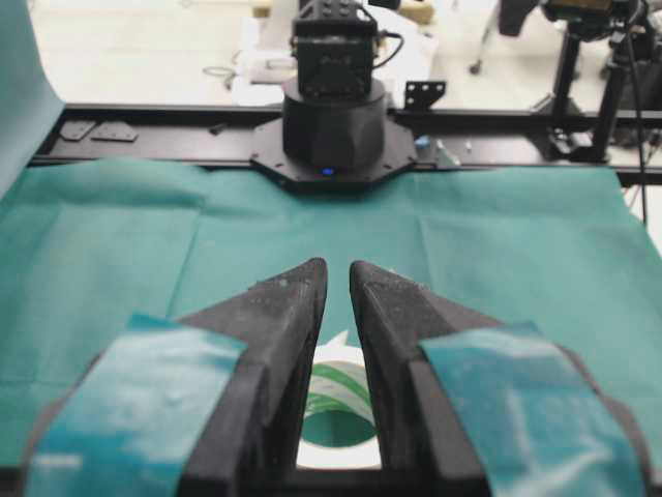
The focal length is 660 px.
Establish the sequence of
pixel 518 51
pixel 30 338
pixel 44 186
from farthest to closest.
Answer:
pixel 518 51 → pixel 44 186 → pixel 30 338

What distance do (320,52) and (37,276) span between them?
37.0 centimetres

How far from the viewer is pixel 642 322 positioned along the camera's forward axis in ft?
1.905

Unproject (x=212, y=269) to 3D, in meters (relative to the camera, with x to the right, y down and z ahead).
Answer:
(-0.105, 0.025, 0.645)

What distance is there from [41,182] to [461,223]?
49.2 centimetres

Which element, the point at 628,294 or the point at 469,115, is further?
the point at 469,115

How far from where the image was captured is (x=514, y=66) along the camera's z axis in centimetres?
322.5

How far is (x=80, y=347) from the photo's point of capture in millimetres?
547

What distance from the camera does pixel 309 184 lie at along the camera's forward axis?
0.764 metres

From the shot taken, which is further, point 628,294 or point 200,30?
point 200,30

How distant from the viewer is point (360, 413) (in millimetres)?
484

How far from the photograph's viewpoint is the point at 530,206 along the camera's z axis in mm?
748

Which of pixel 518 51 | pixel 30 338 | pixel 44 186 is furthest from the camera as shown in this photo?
pixel 518 51

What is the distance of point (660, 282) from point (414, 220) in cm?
25.2

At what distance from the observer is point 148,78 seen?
120.32 inches

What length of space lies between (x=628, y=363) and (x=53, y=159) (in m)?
0.699

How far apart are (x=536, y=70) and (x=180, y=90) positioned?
1.694 metres

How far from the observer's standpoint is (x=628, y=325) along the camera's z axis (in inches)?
22.72

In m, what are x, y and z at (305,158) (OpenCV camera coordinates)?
(-0.017, -0.102, 0.788)

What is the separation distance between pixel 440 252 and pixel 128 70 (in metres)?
2.800

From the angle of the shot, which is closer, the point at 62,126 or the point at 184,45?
the point at 62,126

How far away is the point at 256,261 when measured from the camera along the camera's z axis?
25.83 inches

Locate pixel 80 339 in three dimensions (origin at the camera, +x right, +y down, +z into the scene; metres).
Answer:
(-0.202, 0.080, 0.556)
